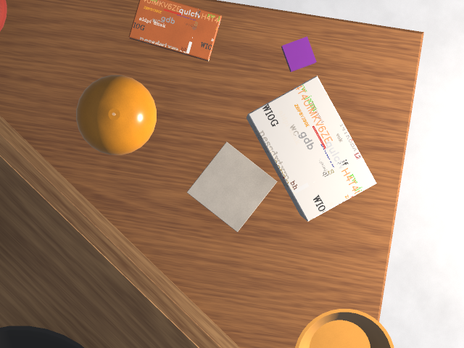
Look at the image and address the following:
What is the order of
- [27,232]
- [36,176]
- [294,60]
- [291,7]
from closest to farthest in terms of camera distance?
[27,232] < [36,176] < [294,60] < [291,7]

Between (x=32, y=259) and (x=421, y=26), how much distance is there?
1161 millimetres

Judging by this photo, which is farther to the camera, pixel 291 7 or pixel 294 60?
pixel 291 7

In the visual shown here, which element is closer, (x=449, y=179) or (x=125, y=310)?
(x=125, y=310)

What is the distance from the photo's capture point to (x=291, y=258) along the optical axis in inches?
67.90

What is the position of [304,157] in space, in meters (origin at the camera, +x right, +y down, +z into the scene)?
(0.060, -0.014, 1.553)

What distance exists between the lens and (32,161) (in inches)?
67.61

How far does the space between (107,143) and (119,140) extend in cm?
1.2

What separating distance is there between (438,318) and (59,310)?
113.9 cm

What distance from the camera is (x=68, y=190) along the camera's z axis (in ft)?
5.635

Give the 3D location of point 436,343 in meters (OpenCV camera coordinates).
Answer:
(0.270, 0.224, 2.473)

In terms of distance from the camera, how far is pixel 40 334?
4.504 ft

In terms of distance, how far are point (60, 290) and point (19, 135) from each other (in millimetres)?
336

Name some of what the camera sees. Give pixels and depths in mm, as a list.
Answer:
- cube (231,186): 1666 mm

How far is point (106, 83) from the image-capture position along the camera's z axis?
1.668 metres

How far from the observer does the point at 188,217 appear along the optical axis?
5.657 feet

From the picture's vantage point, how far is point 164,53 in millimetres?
1723

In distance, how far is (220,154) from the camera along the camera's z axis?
65.59 inches
